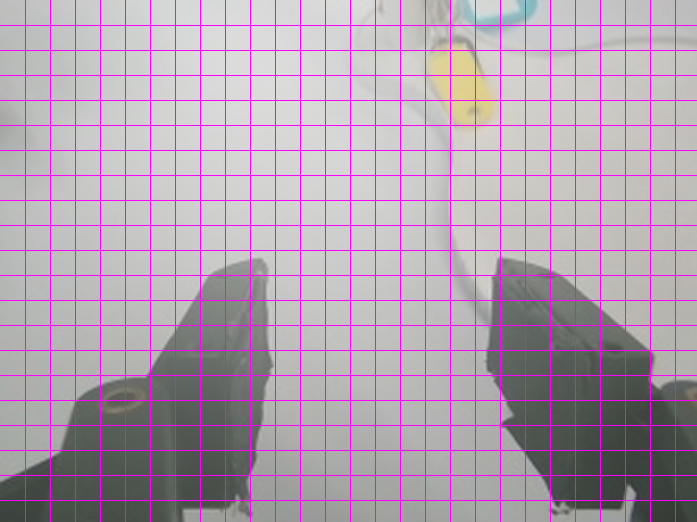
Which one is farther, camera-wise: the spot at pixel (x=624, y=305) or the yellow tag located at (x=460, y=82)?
The yellow tag located at (x=460, y=82)
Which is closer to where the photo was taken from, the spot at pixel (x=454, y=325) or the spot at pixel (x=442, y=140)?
The spot at pixel (x=454, y=325)
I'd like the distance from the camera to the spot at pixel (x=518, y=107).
266 millimetres
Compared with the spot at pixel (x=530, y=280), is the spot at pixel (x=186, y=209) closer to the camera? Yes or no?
No
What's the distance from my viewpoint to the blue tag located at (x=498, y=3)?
297 millimetres
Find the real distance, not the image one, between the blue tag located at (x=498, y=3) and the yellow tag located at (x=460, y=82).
64 millimetres
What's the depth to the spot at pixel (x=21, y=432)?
261 millimetres
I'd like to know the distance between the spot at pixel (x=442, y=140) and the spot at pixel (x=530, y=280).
193 millimetres
